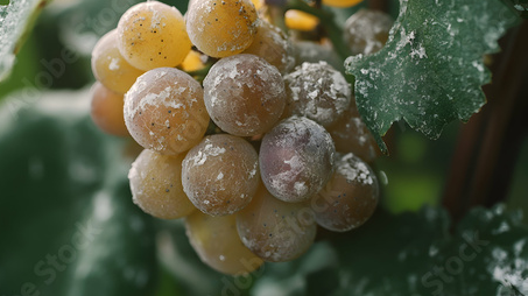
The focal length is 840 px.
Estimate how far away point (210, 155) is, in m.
0.168
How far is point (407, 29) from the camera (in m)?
0.164
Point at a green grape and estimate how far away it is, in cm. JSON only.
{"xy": [166, 111], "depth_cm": 16.6}
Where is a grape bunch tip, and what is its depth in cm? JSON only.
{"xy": [240, 118], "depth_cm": 16.5}
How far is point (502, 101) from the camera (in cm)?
21.4
